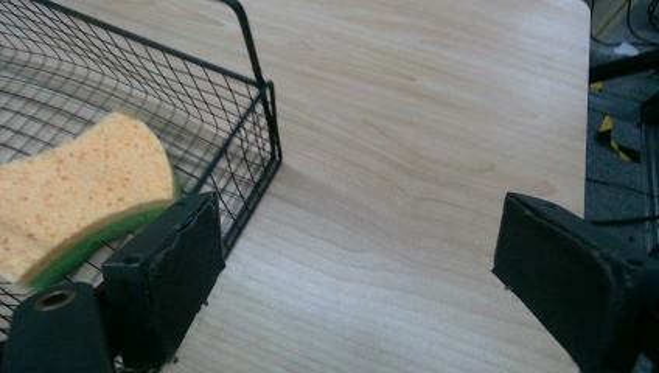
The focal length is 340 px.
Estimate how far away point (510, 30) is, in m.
0.311
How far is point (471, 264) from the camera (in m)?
0.204
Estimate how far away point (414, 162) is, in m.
0.237
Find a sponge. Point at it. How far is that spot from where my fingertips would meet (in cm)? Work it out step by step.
Where the fingertips would meet: pixel (355, 205), depth ~ 11.2 cm
Sponge: pixel (76, 193), depth ~ 18.4 cm
Forward = object depth - fingertip depth = 18.4 - 11.2 = 7.2 cm
Right of the fingertips ~ -14.7 cm
Down from the fingertips ~ -0.2 cm
Straight-line distance = sqrt(forward**2 + right**2 + down**2) = sqrt(7.2**2 + (-14.7)**2 + (-0.2)**2) = 16.4 cm
